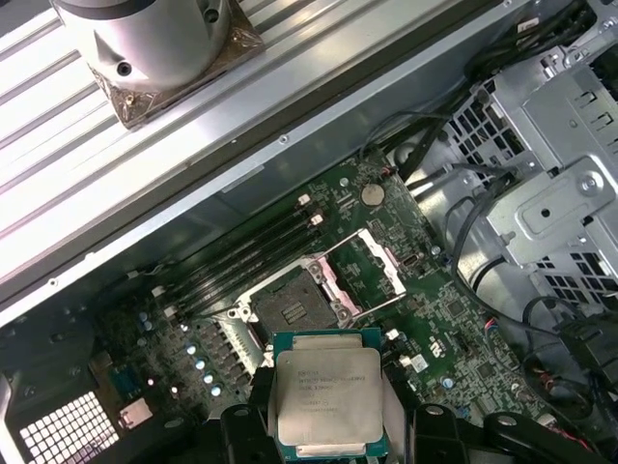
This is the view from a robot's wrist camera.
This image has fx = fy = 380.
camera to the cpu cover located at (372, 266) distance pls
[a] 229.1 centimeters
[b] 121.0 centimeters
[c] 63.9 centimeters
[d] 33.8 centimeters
d
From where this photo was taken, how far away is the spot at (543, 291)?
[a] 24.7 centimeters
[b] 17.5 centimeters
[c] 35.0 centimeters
c
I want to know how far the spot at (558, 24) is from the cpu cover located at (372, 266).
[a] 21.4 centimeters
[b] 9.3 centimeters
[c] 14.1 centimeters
a
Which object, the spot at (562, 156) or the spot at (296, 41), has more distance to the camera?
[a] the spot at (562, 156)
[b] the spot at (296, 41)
b
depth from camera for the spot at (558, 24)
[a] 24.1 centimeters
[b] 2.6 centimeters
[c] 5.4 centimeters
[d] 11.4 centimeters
a
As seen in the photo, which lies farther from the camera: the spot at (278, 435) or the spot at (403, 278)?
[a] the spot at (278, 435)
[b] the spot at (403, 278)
b
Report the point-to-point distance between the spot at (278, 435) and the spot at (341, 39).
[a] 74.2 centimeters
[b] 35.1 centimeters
b
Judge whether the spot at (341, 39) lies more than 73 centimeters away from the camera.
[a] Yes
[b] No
b
